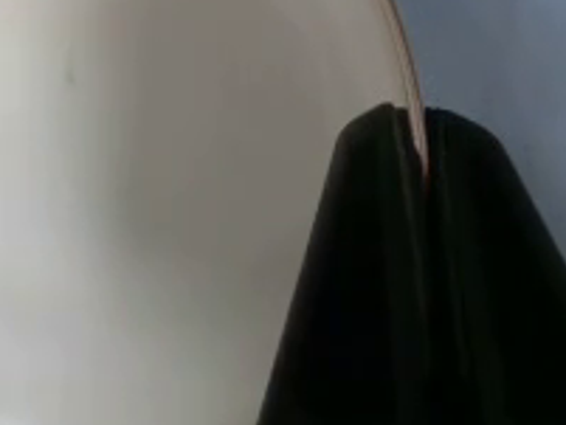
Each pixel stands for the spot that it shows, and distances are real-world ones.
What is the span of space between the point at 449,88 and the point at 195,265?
61.5 cm

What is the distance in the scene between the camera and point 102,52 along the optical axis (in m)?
0.166

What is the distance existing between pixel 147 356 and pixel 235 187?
0.035 metres

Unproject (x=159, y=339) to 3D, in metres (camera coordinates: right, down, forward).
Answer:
(-0.022, 0.022, 0.168)

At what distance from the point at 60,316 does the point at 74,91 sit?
0.041m

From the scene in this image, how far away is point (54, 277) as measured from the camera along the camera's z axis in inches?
6.78

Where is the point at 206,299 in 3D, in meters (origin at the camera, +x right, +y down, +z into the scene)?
(-0.013, 0.015, 0.165)

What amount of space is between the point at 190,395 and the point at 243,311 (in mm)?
18

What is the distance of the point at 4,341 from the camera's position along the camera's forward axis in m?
0.174

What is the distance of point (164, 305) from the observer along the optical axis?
0.550ft

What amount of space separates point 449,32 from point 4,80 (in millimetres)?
616

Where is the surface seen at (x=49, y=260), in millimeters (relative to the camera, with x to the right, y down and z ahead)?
(-42, 8, 172)

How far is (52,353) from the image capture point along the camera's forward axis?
172mm

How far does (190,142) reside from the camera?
0.534ft

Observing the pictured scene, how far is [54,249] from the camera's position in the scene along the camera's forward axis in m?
0.172

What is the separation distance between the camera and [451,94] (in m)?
0.750

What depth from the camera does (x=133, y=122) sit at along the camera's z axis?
166 millimetres
